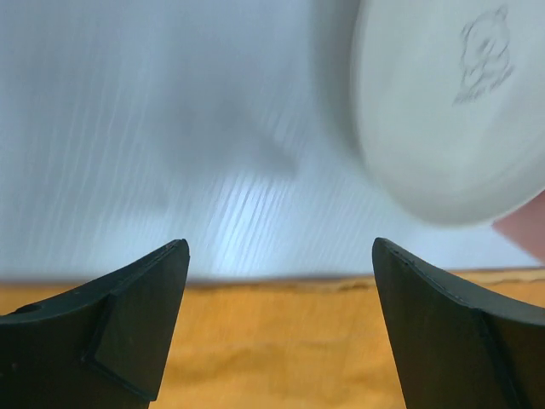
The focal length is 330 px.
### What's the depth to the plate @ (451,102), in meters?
~0.193 m

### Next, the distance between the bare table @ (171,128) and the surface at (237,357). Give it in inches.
~6.1 in

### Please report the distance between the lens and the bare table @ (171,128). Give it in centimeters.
~14.8 cm

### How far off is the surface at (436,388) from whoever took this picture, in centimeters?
~8.8 cm

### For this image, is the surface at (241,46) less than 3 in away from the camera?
no

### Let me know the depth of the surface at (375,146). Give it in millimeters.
~188 mm

